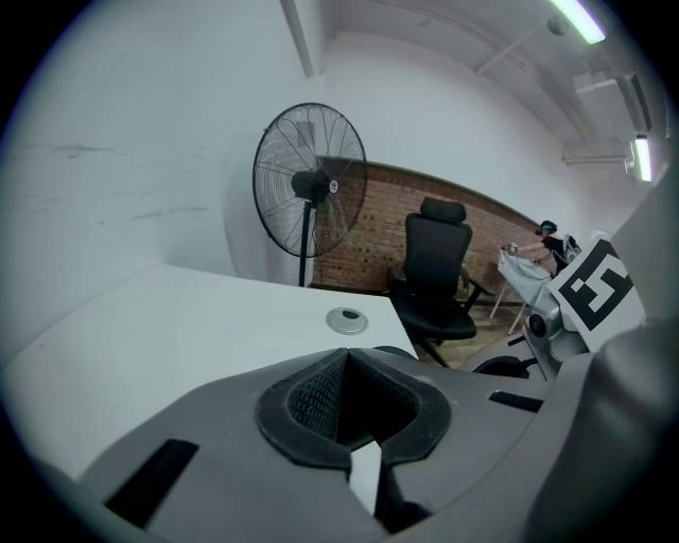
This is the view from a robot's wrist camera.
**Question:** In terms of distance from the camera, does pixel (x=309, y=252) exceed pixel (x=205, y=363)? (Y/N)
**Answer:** Y

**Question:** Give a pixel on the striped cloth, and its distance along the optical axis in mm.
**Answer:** no striped cloth in this image

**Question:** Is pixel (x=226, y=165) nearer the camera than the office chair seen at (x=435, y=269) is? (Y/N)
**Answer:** Y

